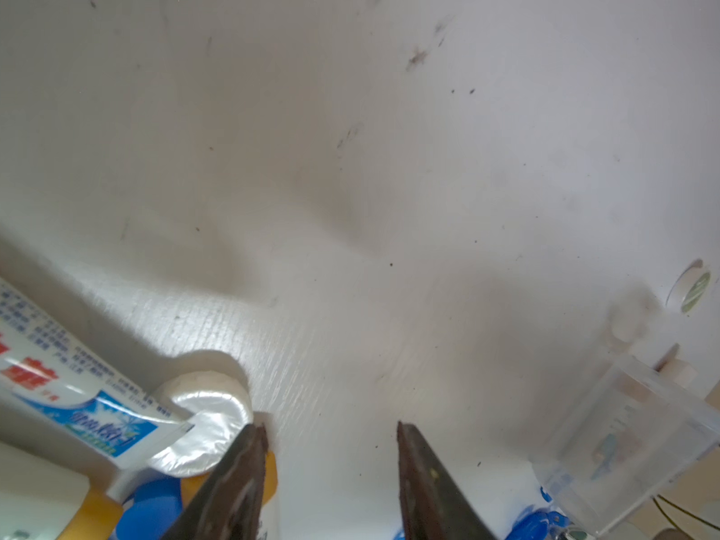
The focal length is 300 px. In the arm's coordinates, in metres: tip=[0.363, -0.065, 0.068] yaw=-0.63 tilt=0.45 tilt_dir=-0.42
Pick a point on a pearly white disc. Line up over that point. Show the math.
Pearly white disc: pixel (204, 420)
Spot straight below the gripper: (281, 345)
Offset right in the picture ~ -0.037 m
Offset up in the picture ~ -0.020 m
Picture right, in the arm's axes = (cos(yaw), sin(yaw)) = (cos(-0.63), sin(-0.63)) = (0.808, -0.589)
Picture up, in the arm's axes = (-sin(yaw), cos(yaw)) = (0.589, 0.808)
Move = offset right * picture right + offset up * picture up = -0.037 * (0.808, -0.589) + (-0.020) * (0.589, 0.808) = (-0.042, 0.006) m
Target = tip + move = (0.363, -0.065) + (-0.042, 0.006) = (0.321, -0.059) m
Length of the move = sqrt((-0.042)**2 + 0.006**2) = 0.042 m
Lined up before moving (within 0.02 m)? 0.042 >= 0.02, so no
